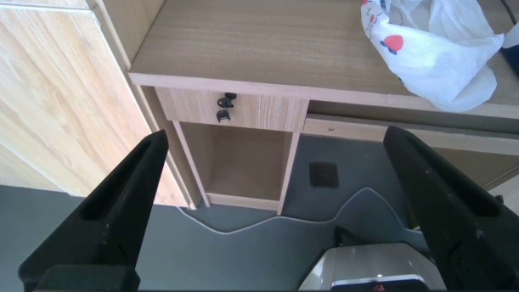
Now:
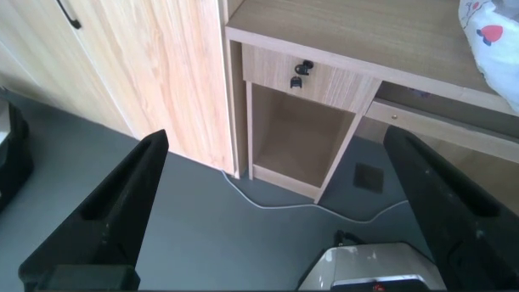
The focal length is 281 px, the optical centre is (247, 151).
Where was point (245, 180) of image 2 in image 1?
[202, 209]
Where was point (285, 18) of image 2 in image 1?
[194, 50]
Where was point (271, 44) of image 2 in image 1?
[184, 83]
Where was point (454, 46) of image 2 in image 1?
[370, 50]
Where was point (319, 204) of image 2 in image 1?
[283, 214]
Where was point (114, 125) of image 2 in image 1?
[40, 186]
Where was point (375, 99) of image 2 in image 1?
[307, 116]
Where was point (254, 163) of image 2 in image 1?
[206, 191]
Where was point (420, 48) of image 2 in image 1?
[339, 59]
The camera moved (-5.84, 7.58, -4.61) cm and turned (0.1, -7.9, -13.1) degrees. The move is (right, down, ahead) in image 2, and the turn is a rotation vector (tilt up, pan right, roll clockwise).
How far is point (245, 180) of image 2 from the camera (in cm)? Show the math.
Match in image 1: (202, 209)
Lens distortion: small
Without the rotation = (202, 209) rotated by (-0.1, 7.9, 13.1) degrees = (229, 201)
Disparity in y = 201 − 180 = 21 px
Pixels from centre = 201 − 151 = 50 px
Depth = (focal length × move down − pixels from centre × move ahead) ÷ disparity = (281 × 7.58 − 50 × (-4.61)) ÷ 21 = (2129.98 − (-230.5)) ÷ 21 = 2360.48 ÷ 21 = 112.4 cm
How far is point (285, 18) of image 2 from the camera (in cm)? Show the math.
Match in image 1: (194, 50)
Lens distortion: small
Without the rotation = (194, 50) rotated by (-0.1, 7.9, 13.1) degrees = (257, 47)
Disparity in y = 47 − 18 = 29 px
Pixels from centre = 47 − 151 = -104 px
Depth = (focal length × move down − pixels from centre × move ahead) ÷ disparity = (281 × 7.58 − (-104) × (-4.61)) ÷ 29 = (2129.98 − 479.44) ÷ 29 = 1650.54 ÷ 29 = 56.9 cm
